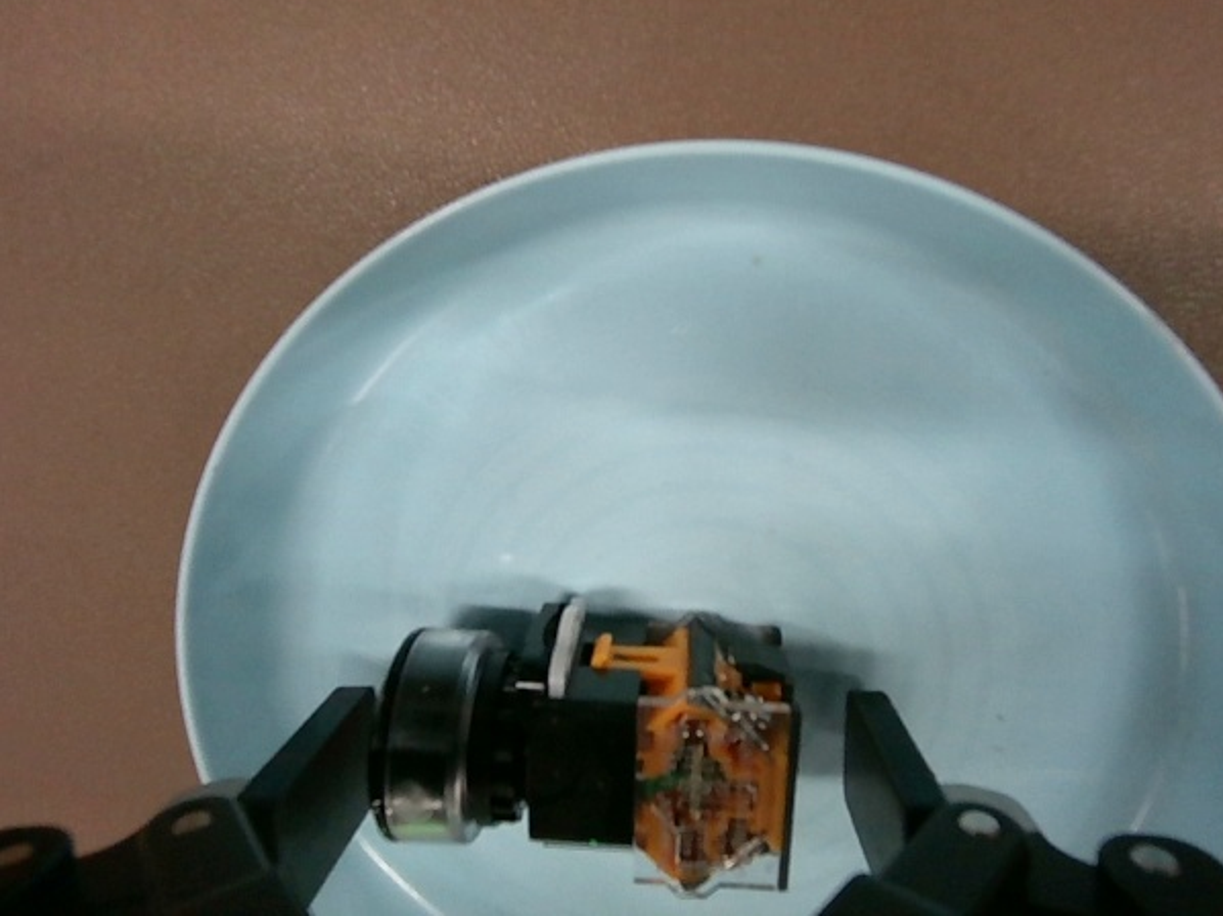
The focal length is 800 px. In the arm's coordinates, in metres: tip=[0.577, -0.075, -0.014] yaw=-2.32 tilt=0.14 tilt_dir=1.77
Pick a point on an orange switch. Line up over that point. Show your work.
Orange switch: pixel (616, 755)
Spot straight below the gripper: (611, 733)
Error right in the image ≈ 0.008 m
Error up in the image ≈ 0.021 m (measured in the arm's xy plane; from this camera angle, the point appears below the landing spot)
Image right, in the arm's axes = (cos(yaw), sin(yaw)) = (cos(-2.32), sin(-2.32)) = (-0.681, -0.732)
Image up, in the arm's axes = (-sin(yaw), cos(yaw)) = (0.732, -0.681)
Move = error right × image right + error up × image up = 0.008 × (-0.681, -0.732) + 0.021 × (0.732, -0.681) = (0.010, -0.020) m
Target = tip + move = (0.577, -0.075) + (0.010, -0.020) = (0.587, -0.095) m
Distance to move = √(0.010² + (-0.020)²) = 0.022 m
Lined up before moving (within 0.02 m)? 0.022 ≥ 0.02, so no
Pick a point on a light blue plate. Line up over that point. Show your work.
Light blue plate: pixel (716, 387)
Spot straight below the gripper: (611, 733)
Error right in the image ≈ 0.022 m
Error up in the image ≈ 0.074 m
Image right, in the arm's axes = (cos(yaw), sin(yaw)) = (cos(-2.32), sin(-2.32)) = (-0.681, -0.732)
Image up, in the arm's axes = (-sin(yaw), cos(yaw)) = (0.732, -0.681)
Move = error right × image right + error up × image up = 0.022 × (-0.681, -0.732) + 0.074 × (0.732, -0.681) = (0.039, -0.066) m
Target = tip + move = (0.577, -0.075) + (0.039, -0.066) = (0.616, -0.141) m
Distance to move = √(0.039² + (-0.066)²) = 0.077 m
Lined up before moving (within 0.02 m)? 0.077 ≥ 0.02, so no
